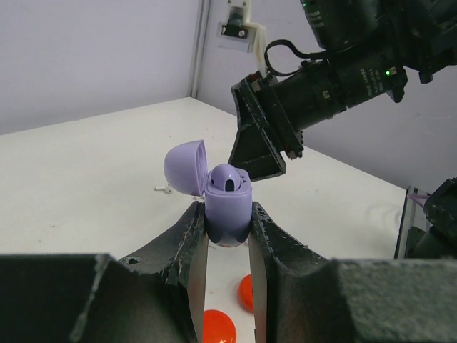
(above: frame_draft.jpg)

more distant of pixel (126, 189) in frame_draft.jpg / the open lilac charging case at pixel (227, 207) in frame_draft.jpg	Pixel (126, 189) in frame_draft.jpg
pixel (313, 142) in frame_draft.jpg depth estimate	81 cm
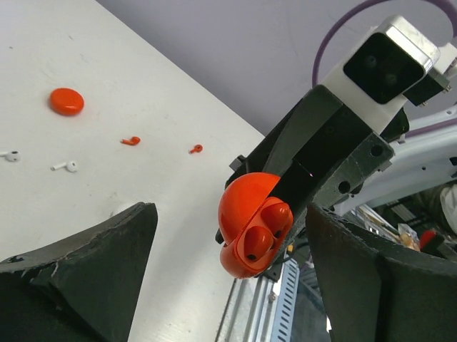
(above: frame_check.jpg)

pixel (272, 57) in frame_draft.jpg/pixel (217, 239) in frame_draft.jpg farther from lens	Pixel (272, 57) in frame_draft.jpg
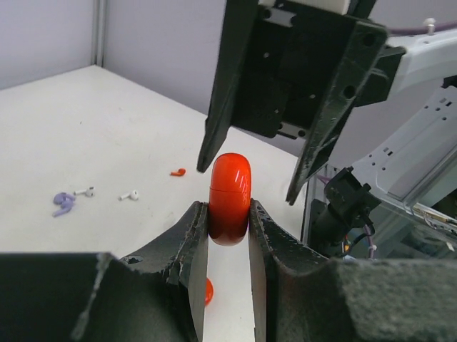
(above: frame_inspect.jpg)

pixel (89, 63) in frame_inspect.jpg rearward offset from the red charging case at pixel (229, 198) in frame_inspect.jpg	71 cm
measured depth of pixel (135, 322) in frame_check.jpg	35 cm
